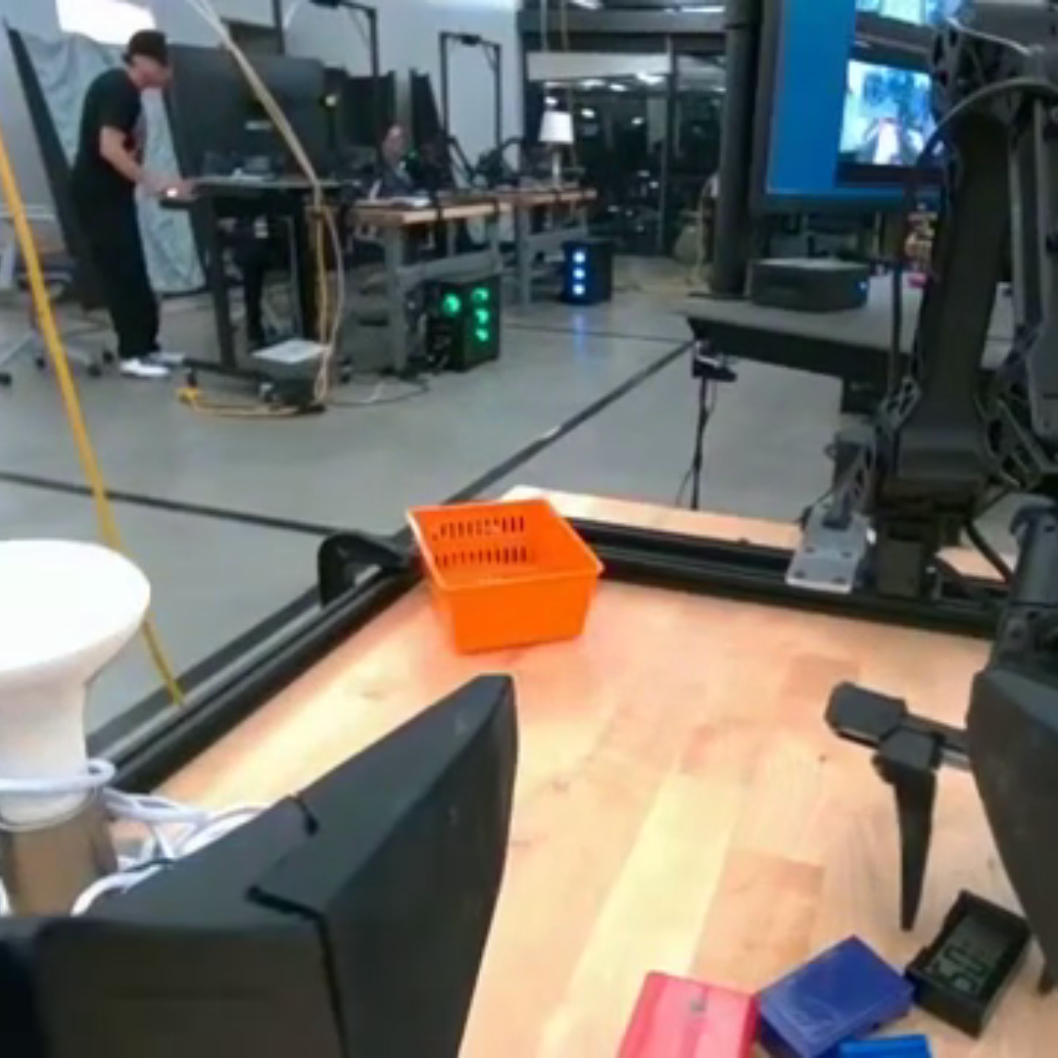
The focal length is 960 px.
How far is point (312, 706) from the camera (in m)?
0.589
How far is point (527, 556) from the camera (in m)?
0.782
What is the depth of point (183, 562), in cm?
283.3
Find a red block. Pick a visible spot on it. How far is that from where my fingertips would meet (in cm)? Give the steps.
Where the fingertips would meet: pixel (739, 705), depth: about 11.0 cm
Red block: pixel (692, 1003), depth: about 36.1 cm
Ahead = object depth - fingertip depth = 36.1 - 11.0 = 25.1 cm
Right of the fingertips: about 0.5 cm
Down from the fingertips: about 15.8 cm
Total distance = sqrt(ahead^2 + right^2 + down^2) = sqrt(25.1^2 + 0.5^2 + 15.8^2) = 29.7 cm
